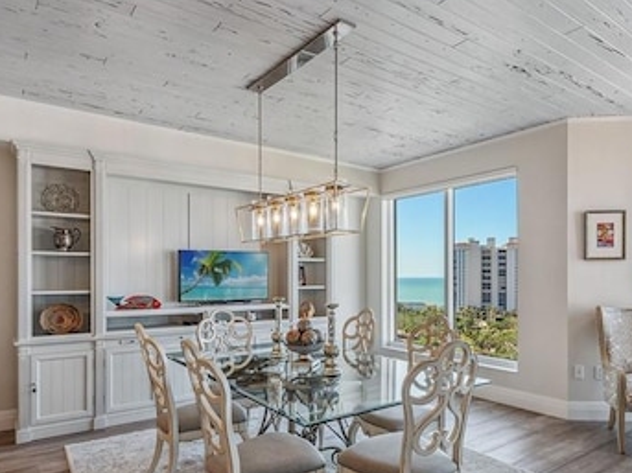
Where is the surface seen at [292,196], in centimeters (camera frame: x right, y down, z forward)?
(-12, -25, 319)

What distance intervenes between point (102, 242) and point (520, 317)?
370 cm

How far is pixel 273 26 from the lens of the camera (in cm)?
274

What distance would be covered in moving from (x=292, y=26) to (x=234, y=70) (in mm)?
740

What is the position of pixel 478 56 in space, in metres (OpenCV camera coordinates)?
(1.01, -1.10, 2.97)

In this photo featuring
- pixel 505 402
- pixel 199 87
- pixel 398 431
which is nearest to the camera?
pixel 398 431

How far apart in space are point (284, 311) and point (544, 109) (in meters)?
3.11

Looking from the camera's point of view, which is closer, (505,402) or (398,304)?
(505,402)

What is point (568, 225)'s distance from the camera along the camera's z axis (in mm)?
3953

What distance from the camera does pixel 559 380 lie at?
12.8 ft

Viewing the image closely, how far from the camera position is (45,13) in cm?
278

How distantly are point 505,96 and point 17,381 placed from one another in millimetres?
4372

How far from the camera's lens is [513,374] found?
4.36 m

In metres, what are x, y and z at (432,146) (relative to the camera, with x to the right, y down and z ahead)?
(1.24, -0.93, 5.04)

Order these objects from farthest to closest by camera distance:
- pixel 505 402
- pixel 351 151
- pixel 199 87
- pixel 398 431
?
1. pixel 351 151
2. pixel 505 402
3. pixel 199 87
4. pixel 398 431

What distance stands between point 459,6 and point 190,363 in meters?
2.14

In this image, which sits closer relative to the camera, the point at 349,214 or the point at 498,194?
the point at 498,194

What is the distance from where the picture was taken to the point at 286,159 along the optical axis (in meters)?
5.39

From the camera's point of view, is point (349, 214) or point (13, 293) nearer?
point (13, 293)

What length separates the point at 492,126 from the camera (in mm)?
4310

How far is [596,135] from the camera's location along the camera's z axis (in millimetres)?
3950

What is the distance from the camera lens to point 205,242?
514cm

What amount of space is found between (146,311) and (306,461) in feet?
9.07
